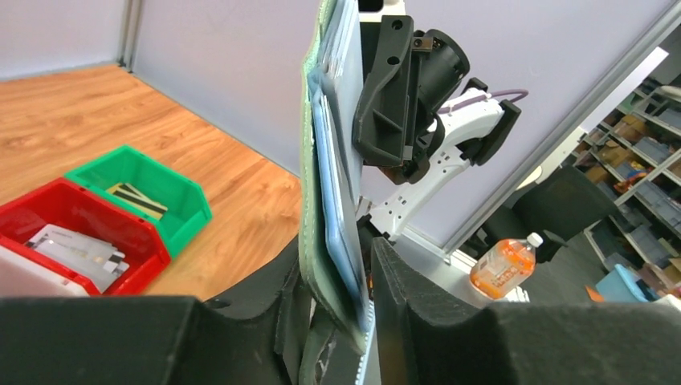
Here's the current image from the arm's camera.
* **the point at x=639, y=275 depth:** 3.619m
* **the point at x=173, y=65 depth:** 0.915m
* **the point at x=449, y=172 depth:** 0.585m
* **the point at x=625, y=129 depth:** 5.309m
* **the point at x=385, y=298 depth:** 0.091m
